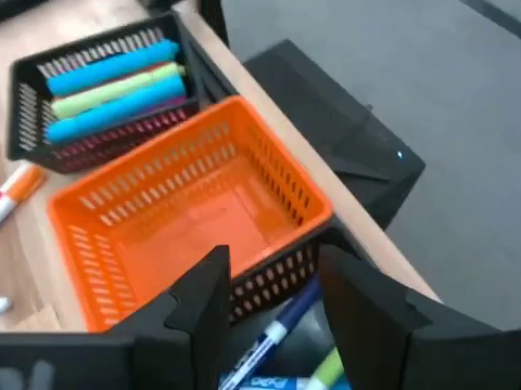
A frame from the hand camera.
[request] Which way, right or left, should the robot turn its wrist to bring the green marker near (70, 106) to the middle of the picture?
[reply] left
[request] If the arm slides the green marker near (70, 106) to the left in the image, does that move it toward or away from the blue marker near (279, 328)?
[reply] away from
[request] Printing this photo line by line beginning at the top, would the green marker near (70, 106) start printing later than the blue marker near (279, 328)?
[reply] no
